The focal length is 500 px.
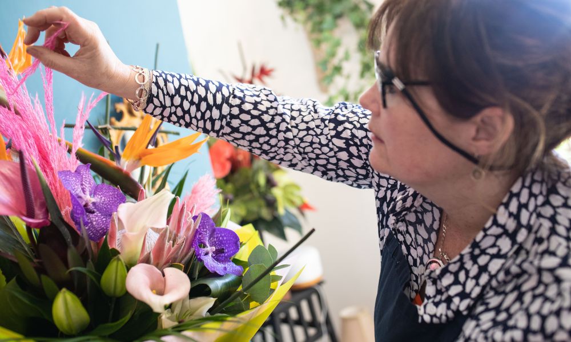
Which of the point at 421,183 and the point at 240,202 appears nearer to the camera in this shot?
the point at 421,183

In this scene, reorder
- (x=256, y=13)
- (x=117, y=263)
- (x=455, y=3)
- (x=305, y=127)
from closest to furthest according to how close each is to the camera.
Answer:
1. (x=117, y=263)
2. (x=455, y=3)
3. (x=305, y=127)
4. (x=256, y=13)

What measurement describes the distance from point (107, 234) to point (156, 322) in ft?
0.34

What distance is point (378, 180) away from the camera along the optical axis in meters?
0.88

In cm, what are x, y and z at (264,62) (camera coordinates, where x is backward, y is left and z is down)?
(-246, 10, -53)

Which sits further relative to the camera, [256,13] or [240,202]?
[256,13]

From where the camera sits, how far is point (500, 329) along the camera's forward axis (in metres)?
0.55

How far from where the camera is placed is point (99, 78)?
2.13 feet

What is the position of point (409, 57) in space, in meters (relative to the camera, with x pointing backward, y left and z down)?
(-0.58, -0.14, -0.13)

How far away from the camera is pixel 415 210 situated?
2.65 feet

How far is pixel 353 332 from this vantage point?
2.46 meters

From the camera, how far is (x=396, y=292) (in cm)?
78

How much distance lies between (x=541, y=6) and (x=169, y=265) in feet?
1.59

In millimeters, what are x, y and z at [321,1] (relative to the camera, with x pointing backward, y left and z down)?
(-2395, -174, -815)

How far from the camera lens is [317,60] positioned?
256 cm

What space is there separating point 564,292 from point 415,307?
0.25m

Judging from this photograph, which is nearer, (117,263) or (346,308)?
(117,263)

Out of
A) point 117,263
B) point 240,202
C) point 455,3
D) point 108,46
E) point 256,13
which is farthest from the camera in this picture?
point 256,13

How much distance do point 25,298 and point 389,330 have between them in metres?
0.51

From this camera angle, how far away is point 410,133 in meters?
0.61

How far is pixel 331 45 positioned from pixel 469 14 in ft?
6.29

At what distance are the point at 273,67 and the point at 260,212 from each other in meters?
1.10

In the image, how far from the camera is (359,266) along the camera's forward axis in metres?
2.69
